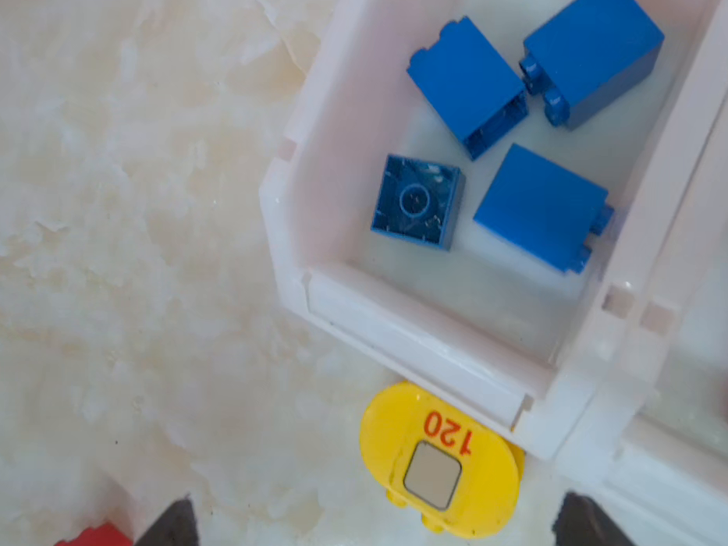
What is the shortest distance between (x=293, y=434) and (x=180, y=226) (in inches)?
4.72

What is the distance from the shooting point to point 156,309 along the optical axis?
289 millimetres

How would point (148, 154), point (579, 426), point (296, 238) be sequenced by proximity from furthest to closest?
1. point (148, 154)
2. point (296, 238)
3. point (579, 426)

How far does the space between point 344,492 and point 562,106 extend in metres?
0.18

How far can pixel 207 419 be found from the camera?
10.80 inches

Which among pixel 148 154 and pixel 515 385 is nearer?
pixel 515 385

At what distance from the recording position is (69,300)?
12.21 inches

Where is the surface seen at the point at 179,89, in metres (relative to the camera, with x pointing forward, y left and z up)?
(0.293, 0.105, 0.098)

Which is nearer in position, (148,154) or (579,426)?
(579,426)

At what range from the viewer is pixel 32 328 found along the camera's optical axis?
0.32 m

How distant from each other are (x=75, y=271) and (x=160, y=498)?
0.424ft

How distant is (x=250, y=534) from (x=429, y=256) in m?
0.15

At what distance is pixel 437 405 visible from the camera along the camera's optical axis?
0.665ft

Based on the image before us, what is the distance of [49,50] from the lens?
329 mm

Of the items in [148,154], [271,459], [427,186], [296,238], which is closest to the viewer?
[296,238]

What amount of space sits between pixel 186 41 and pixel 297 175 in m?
0.17

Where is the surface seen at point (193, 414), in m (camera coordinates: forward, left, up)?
(0.277, 0.087, -0.067)

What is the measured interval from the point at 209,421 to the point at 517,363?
162mm

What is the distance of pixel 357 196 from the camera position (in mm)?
220

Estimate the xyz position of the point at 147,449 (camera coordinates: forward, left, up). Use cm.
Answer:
(28.6, 11.3, -8.5)

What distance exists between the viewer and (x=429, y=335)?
19.2 centimetres

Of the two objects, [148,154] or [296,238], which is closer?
[296,238]

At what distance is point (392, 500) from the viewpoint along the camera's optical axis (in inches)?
8.26
